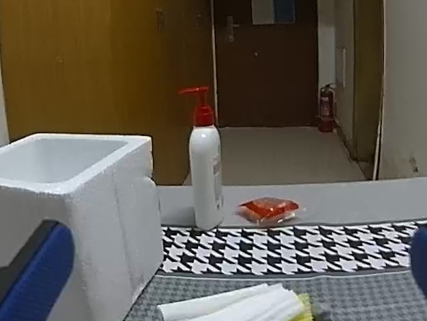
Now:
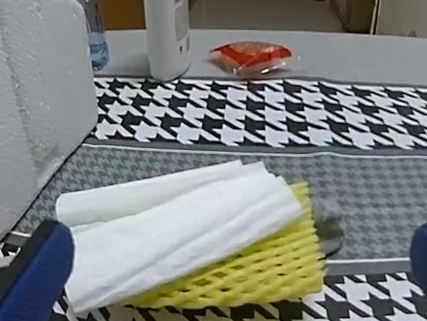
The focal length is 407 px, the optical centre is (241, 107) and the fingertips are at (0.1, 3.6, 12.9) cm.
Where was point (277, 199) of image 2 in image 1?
[291, 302]
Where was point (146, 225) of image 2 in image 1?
[215, 319]
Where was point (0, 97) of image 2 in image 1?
[117, 246]
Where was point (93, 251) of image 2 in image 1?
out of view
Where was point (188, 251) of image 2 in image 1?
out of view
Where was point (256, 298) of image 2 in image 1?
out of view
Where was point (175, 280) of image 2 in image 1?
out of view
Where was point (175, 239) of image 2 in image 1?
out of view
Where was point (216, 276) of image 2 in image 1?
out of view
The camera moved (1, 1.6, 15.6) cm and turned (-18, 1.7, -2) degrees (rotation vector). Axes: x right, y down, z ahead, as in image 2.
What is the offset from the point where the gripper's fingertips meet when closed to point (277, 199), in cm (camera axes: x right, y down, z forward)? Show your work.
Same point in image 1: (291, 302)
Lens distortion: too large to triangulate
Estimated depth ≈ 17.9 cm
Right of the camera = (x - centre x) · depth / focal length = (277 - 241) · 17.9 / 407 = 1.6 cm
Down from the camera = (y - centre y) · depth / focal length = (199 - 107) · 17.9 / 407 = 4.0 cm
Offset = (right, down, depth) - fingertips = (1.6, 4.0, 17.9) - (0.1, 3.6, 12.9) = (1.5, 0.4, 5.0) cm
Between the fingers? no
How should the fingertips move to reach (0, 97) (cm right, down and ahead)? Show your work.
Same point in image 1: (117, 246)
Lens distortion: too large to triangulate
Estimated depth ≈ 19.7 cm
Right of the camera ≈ -13.4 cm
Down from the camera ≈ -0.6 cm
Offset = (right, down, depth) - fingertips = (-13.4, -0.6, 19.7) - (0.1, 3.6, 12.9) = (-13.5, -4.2, 6.8) cm
Between the fingers? no
